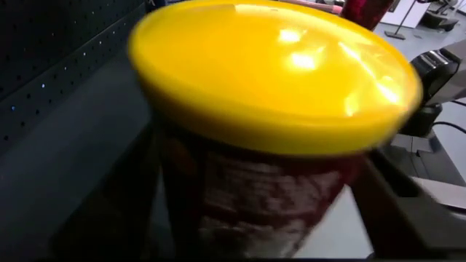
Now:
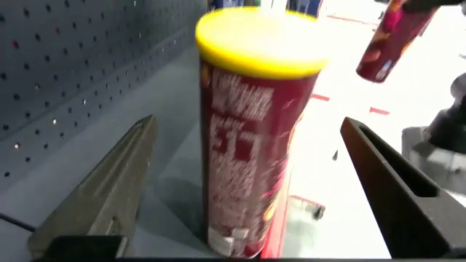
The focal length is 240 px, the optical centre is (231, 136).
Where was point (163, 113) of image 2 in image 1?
[102, 136]
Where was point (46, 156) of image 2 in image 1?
out of view
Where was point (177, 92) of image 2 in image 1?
[117, 104]
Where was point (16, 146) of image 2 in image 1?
out of view
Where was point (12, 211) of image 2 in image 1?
out of view
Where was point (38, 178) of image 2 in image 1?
out of view
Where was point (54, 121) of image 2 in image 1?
out of view
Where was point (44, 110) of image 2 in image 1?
out of view
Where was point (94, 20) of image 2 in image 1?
out of view
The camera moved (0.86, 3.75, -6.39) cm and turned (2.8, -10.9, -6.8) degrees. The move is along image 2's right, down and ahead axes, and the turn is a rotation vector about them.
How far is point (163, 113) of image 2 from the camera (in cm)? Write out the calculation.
Match in image 1: (102, 136)
Lens distortion: small
With the camera's turn undone = (102, 136) rotated by (-2.8, 10.9, 6.8) degrees = (156, 136)
Parallax in y = 136 - 113 = 23 px
Pixels from centre = 136 - 136 = 0 px
Depth = (focal length * move down - pixels from centre * move ahead) / parallax = (240 * 3.75 - 0 * (-6.39)) / 23 = (900 - 0) / 23 = 900 / 23 = 39.1 cm
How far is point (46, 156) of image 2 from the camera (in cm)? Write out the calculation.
Match in image 1: out of view, so can't triangulate
Depth by eye: about 31.2 cm
